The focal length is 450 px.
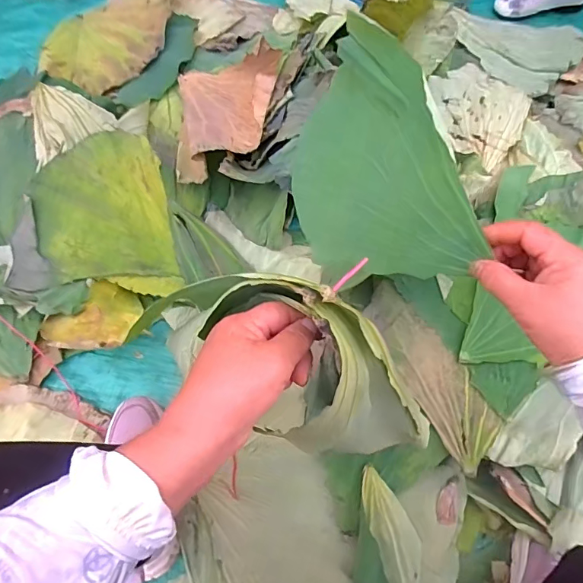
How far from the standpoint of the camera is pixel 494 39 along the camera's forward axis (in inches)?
40.42

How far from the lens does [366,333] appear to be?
303mm

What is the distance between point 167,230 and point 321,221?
0.35 meters

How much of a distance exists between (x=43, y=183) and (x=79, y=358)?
0.951 ft

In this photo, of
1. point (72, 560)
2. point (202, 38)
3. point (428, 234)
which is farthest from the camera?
point (202, 38)

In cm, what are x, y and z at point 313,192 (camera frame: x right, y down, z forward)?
(2.6, -11.6, 52.0)

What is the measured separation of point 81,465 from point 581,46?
1.25m

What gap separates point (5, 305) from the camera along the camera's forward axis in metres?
0.71

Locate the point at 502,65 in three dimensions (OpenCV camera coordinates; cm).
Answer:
(47.3, -50.5, 99.9)

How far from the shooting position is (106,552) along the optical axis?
22.6 cm

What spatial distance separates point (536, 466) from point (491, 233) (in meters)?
0.44

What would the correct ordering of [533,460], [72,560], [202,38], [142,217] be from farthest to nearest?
[202,38] → [142,217] → [533,460] → [72,560]

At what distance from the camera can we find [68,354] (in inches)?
29.23

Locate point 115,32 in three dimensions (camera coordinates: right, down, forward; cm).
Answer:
(-38.7, -56.9, 97.9)

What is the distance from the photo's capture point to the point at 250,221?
83.6cm

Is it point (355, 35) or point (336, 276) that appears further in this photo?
point (336, 276)

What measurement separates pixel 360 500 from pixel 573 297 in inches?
17.12

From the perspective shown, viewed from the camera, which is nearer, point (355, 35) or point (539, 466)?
point (355, 35)

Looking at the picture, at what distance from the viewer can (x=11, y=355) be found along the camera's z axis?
0.73 metres

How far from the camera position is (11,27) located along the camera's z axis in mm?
1064

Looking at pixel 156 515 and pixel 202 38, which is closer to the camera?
pixel 156 515

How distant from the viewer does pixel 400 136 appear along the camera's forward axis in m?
0.40

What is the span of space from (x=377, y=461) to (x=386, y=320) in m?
0.21
